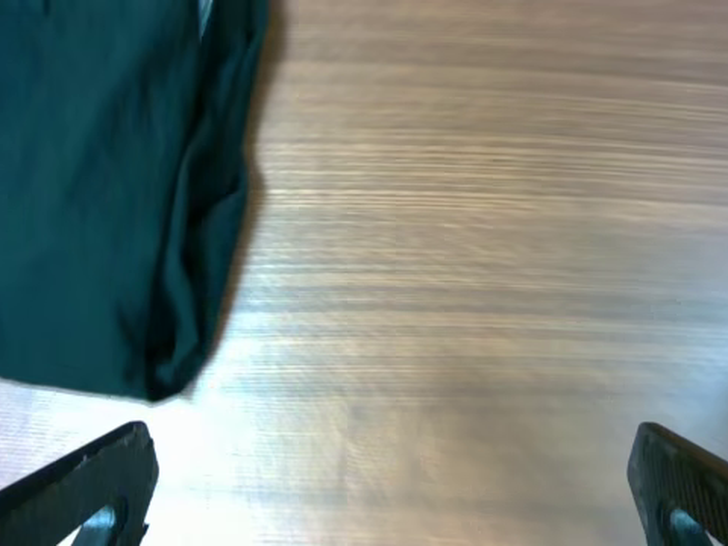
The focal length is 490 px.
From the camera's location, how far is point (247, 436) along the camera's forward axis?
25.5 centimetres

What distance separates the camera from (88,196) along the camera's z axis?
0.738 feet

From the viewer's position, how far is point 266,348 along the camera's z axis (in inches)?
10.25

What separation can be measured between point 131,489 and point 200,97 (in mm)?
202

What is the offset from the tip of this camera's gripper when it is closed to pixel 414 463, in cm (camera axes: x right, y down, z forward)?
(2.1, 6.3, 15.4)

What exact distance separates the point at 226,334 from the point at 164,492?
0.084 meters

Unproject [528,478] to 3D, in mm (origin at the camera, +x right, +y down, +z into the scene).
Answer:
(84, 105, 244)

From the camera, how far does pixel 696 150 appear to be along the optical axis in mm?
259

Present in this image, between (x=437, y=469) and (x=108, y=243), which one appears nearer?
(x=108, y=243)

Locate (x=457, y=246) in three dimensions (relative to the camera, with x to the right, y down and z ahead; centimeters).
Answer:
(5.0, -1.4, 26.1)

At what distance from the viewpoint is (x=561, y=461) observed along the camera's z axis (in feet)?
0.801

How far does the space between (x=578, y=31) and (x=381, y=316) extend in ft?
0.644

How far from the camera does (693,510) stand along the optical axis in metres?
0.073

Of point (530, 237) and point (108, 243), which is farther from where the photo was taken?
point (530, 237)

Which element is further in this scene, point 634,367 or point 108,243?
point 634,367

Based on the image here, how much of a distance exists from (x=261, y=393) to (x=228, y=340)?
3.3cm

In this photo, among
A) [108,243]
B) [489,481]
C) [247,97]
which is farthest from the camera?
[247,97]

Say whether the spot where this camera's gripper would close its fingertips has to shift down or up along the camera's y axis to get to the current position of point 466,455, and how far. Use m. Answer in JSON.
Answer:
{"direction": "down", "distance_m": 0.059}

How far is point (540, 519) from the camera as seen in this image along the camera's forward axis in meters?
0.241

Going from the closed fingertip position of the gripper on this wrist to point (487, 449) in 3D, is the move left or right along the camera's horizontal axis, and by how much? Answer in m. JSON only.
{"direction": "right", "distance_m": 0.058}

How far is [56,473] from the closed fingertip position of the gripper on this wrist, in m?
0.055

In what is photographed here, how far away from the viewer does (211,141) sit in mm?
247

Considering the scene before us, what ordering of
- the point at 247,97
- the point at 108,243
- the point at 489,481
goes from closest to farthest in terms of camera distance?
the point at 108,243 → the point at 489,481 → the point at 247,97

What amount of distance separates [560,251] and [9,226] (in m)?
0.268

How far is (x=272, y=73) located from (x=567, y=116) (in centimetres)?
16.6

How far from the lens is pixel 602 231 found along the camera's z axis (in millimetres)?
257

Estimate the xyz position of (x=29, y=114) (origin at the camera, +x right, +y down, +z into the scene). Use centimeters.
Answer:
(-15.8, -7.5, 24.3)
